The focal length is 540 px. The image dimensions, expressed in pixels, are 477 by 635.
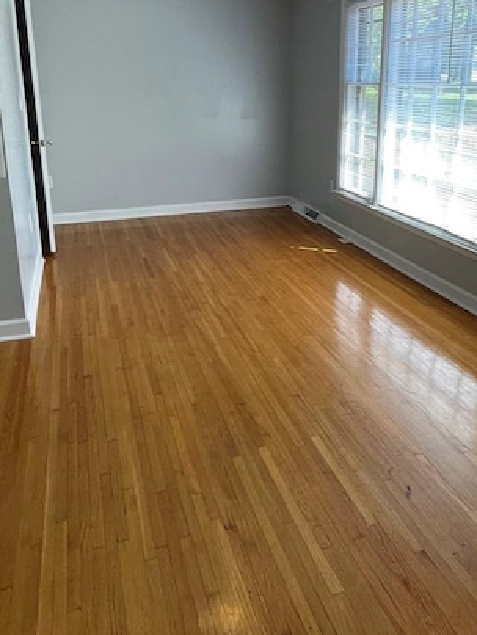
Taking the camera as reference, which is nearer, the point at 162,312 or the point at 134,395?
the point at 134,395

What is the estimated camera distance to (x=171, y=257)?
449 cm

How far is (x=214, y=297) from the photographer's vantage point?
3741mm

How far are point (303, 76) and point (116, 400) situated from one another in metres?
4.02

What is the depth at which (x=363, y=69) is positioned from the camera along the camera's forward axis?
4.13 m

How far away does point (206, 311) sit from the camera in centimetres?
354

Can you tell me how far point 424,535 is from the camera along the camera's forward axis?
75.1 inches

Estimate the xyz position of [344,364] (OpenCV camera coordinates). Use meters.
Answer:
(0.57, 0.21, 2.89)

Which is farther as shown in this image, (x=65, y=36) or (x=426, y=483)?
(x=65, y=36)

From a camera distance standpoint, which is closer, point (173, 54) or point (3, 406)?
point (3, 406)

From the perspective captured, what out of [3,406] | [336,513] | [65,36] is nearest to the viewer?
[336,513]

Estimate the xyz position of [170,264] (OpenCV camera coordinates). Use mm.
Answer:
(-538, -481, 4353)

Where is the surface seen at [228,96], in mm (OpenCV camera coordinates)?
(-104, -2390, 5373)

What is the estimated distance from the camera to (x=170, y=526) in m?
1.99

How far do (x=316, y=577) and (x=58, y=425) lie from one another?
1286 millimetres

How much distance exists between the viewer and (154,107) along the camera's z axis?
5219 millimetres

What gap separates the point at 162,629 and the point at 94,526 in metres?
0.46

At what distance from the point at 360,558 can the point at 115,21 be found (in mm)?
4912

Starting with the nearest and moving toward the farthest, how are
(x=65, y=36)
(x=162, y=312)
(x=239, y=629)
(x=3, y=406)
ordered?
(x=239, y=629) < (x=3, y=406) < (x=162, y=312) < (x=65, y=36)

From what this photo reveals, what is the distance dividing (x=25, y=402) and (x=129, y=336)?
2.37 ft

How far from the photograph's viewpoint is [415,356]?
9.65 feet

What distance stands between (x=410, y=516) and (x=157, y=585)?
86 centimetres

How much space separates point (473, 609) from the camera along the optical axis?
1.68 meters
